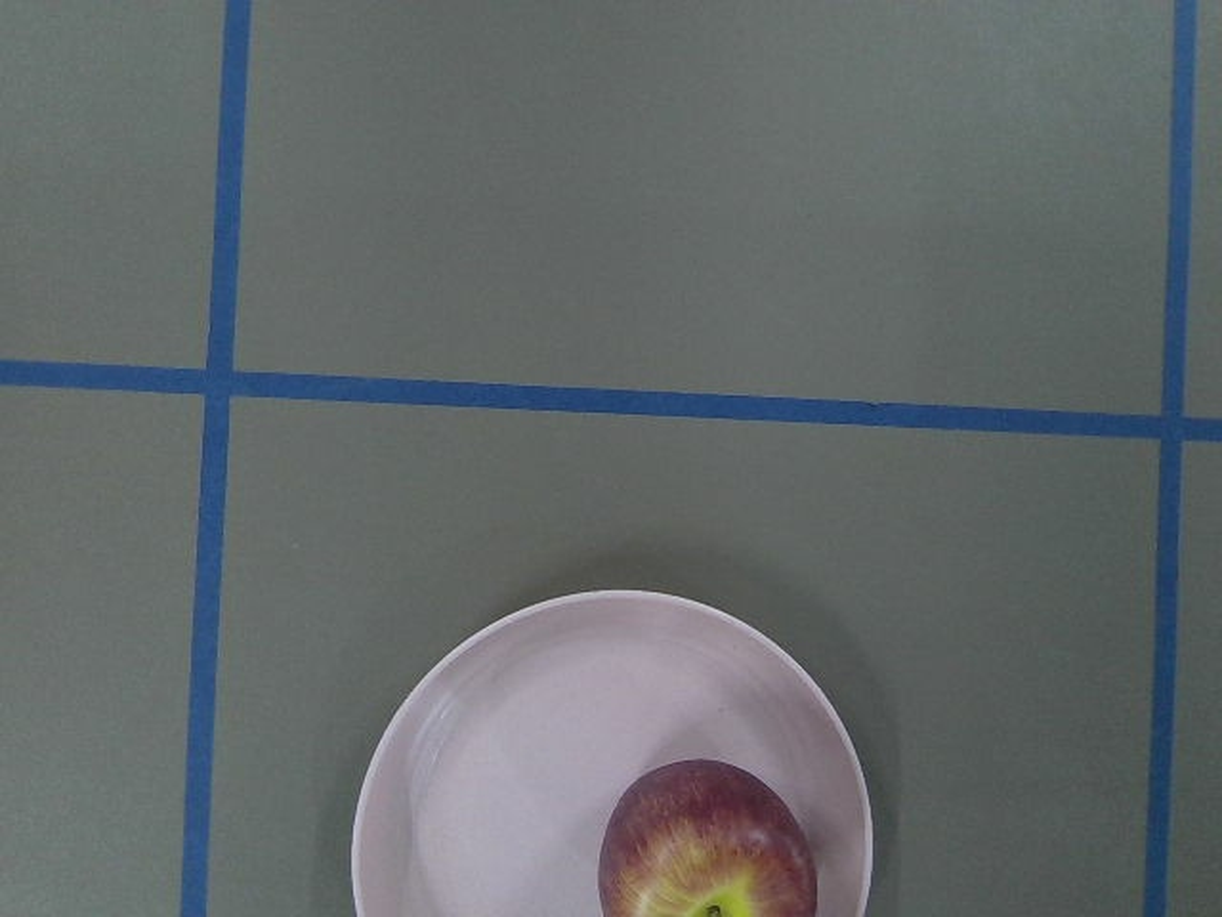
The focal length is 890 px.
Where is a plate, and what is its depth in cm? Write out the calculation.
Pixel: (503, 765)
Opposite edges: (375, 753), (854, 753)
Span in the image = 854 - 375 = 479 px
Actual span ≈ 18.4 cm
Distance = focal length × actual span / span in the image = 890 × 18.4 / 479 = 34.2 cm
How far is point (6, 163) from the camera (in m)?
0.352
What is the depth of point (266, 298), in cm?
35.9
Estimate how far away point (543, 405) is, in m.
0.366
